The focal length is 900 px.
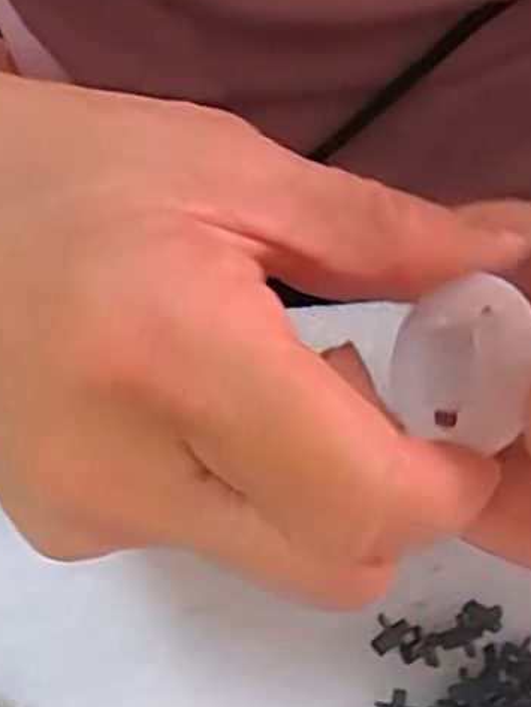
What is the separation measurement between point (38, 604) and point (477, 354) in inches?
5.25

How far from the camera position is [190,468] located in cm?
13.1

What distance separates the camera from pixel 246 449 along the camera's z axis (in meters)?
0.126

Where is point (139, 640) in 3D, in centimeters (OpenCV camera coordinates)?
(-3.2, 7.3, 22.3)

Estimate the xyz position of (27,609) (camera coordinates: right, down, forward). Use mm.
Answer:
(-60, 65, 228)

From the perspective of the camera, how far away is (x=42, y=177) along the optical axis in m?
0.143

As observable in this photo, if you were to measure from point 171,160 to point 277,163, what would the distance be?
1.9cm

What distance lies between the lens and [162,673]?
0.722ft

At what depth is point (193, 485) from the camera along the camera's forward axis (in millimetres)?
133

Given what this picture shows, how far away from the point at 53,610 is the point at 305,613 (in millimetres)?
64

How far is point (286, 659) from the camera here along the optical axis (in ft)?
0.716

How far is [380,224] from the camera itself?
0.518 ft

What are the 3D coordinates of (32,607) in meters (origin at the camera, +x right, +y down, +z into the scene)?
(-0.059, 0.065, 0.228)

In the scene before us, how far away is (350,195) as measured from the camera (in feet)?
0.520

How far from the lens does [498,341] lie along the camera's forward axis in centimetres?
15.8
